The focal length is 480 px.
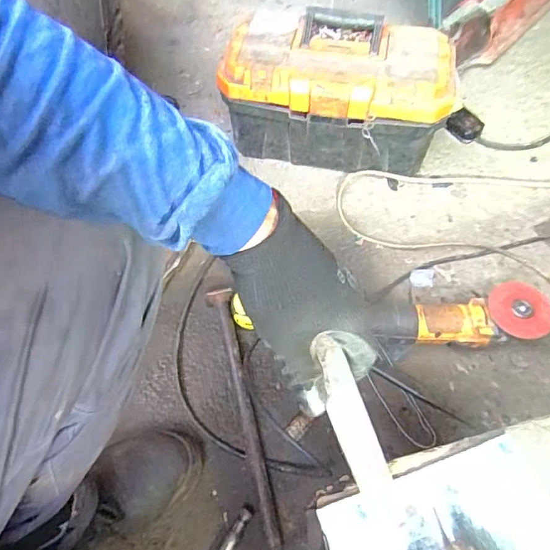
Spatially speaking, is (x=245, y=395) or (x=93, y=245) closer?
(x=93, y=245)

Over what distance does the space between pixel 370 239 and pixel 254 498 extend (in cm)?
46.5

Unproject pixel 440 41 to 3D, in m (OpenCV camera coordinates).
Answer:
(0.278, -0.392, 0.806)

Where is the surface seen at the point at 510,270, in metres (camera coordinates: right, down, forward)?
(0.401, -0.007, 0.814)

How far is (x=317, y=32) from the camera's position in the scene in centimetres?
84.2

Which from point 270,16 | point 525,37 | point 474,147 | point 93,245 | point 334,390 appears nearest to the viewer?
point 93,245

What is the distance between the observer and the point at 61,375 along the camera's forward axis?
31.9cm

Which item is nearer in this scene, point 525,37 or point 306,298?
point 306,298

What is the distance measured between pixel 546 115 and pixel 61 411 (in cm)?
107.8

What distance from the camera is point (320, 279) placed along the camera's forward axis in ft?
1.094

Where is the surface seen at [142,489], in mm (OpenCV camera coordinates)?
(-163, 264, 582)

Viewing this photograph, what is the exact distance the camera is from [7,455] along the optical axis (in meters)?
0.317

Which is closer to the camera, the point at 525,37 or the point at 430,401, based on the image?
the point at 430,401

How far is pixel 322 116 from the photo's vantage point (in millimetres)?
801

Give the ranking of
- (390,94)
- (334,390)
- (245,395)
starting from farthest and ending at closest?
(390,94), (245,395), (334,390)

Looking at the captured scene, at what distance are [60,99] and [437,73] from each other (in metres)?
0.648

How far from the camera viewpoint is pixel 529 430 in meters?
0.389

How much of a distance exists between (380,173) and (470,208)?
0.178 metres

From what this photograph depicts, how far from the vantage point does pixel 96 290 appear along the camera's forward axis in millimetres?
316

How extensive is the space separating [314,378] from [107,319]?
0.508 feet

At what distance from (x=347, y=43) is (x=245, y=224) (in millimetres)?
647

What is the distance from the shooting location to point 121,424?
0.685 meters

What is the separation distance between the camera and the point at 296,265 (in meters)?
0.325
